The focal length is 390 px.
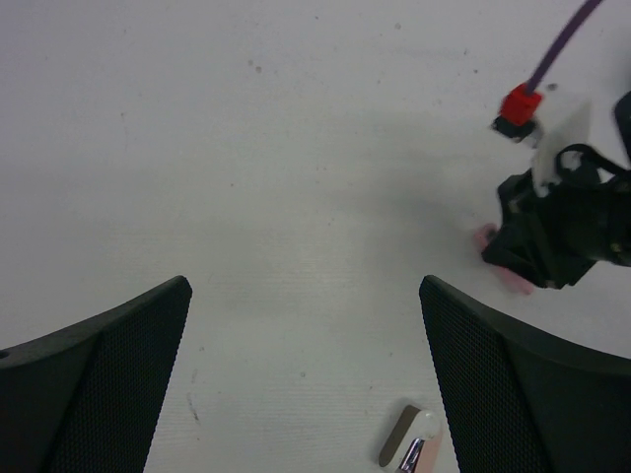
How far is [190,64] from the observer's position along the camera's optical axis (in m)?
0.389

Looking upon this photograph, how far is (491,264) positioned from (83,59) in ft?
1.455

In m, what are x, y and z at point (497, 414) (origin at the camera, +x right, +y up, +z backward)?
(0.041, -0.040, -0.088)

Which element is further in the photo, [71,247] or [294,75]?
[294,75]

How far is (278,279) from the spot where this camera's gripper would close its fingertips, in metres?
0.215

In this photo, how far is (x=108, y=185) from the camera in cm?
34.8

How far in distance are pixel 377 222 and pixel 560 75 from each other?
330 mm

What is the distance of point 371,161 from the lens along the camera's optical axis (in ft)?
1.334

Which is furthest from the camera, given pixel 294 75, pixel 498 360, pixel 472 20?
pixel 472 20

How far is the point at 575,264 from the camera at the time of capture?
28.4cm

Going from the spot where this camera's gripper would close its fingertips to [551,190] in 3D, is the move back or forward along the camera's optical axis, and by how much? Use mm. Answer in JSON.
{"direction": "forward", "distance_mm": 117}

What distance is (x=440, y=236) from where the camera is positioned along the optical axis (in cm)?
40.4

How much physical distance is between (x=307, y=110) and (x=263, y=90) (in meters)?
0.050

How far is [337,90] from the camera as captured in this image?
1.369 ft

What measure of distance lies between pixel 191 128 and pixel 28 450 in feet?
1.138

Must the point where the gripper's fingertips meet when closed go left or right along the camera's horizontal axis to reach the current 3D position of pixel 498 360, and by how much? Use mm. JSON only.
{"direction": "right", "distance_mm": 48}

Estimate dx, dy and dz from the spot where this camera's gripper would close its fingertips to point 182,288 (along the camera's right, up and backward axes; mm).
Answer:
(-46, 5, -1)

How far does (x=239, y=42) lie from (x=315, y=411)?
37.7 centimetres

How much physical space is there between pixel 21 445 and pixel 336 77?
1.374 feet

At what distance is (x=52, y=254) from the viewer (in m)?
0.326

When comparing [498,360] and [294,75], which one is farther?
[294,75]

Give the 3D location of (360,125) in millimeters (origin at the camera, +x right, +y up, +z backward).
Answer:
(42, 123, -414)

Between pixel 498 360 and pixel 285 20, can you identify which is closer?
pixel 498 360

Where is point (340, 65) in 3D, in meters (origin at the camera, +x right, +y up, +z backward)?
(0.021, 0.193, -0.425)

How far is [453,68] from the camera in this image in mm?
455

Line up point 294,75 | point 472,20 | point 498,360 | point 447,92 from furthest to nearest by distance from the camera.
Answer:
point 472,20 → point 447,92 → point 294,75 → point 498,360

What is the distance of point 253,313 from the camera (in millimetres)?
349
